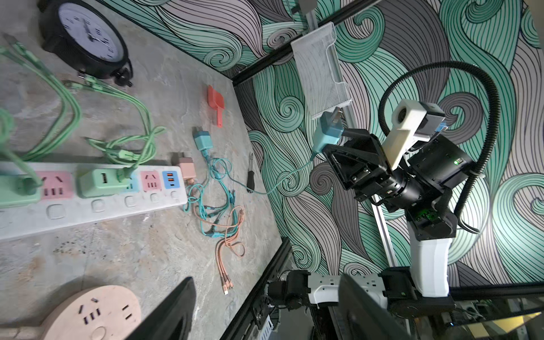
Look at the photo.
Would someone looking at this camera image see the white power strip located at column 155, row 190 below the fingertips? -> No.
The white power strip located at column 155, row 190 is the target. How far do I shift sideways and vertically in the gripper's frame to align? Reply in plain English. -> Aligning the claw with the white power strip located at column 155, row 190 in gripper coordinates takes 20.1 centimetres to the left and 9.3 centimetres down.
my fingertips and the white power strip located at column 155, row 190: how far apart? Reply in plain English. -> The distance separating the white power strip located at column 155, row 190 from the fingertips is 32.8 centimetres.
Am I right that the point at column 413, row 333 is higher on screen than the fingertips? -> No.
